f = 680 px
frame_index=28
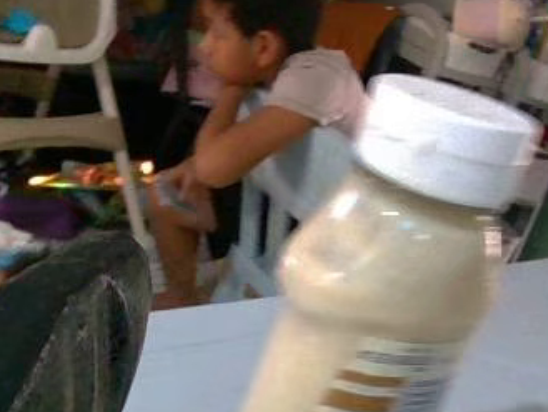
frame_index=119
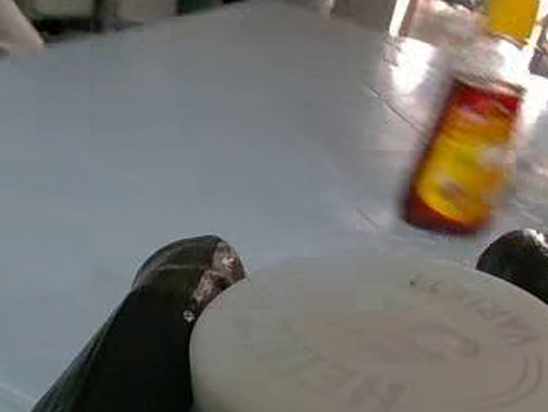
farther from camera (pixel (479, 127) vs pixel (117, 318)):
Pixel (479, 127)
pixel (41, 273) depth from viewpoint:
27.2 centimeters
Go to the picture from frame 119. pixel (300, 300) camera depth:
7.0 centimeters
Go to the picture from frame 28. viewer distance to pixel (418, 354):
15.9 centimeters
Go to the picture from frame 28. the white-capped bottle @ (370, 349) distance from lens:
15.8 centimeters
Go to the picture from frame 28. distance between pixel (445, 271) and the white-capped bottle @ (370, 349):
2.6 centimeters
